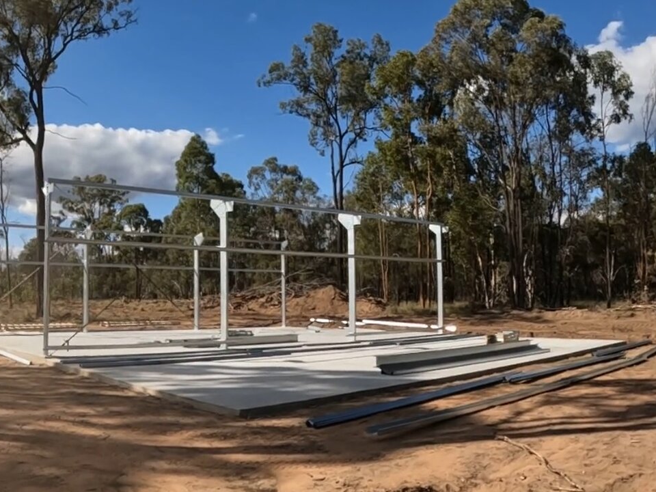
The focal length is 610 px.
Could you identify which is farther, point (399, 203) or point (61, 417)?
point (399, 203)

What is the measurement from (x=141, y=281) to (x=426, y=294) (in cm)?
1664

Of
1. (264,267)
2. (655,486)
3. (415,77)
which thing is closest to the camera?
(655,486)

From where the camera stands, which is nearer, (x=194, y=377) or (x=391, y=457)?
(x=391, y=457)

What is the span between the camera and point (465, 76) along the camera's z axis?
2706cm

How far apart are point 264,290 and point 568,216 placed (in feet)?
50.2

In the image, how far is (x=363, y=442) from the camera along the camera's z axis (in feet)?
16.2

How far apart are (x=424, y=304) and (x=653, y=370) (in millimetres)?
18649

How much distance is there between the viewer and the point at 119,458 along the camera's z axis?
4.36 meters

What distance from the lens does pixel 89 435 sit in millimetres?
4920

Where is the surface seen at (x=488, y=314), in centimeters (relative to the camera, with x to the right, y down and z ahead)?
(632, 271, 2453)

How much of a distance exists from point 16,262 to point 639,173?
1030 inches

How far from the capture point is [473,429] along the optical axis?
17.8 feet

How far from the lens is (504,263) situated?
33.9m

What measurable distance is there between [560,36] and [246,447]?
2560 centimetres

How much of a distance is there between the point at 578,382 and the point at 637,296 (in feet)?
71.9

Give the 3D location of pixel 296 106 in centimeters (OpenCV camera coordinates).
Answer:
(-168, -734, 3208)

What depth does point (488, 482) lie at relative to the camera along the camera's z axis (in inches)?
159

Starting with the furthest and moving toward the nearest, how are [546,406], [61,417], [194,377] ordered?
[194,377], [546,406], [61,417]

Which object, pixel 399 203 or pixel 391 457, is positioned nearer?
pixel 391 457

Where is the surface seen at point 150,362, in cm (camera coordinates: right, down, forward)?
(-271, 178, 919)

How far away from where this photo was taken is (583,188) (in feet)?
100

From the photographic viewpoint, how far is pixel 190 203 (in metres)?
32.8
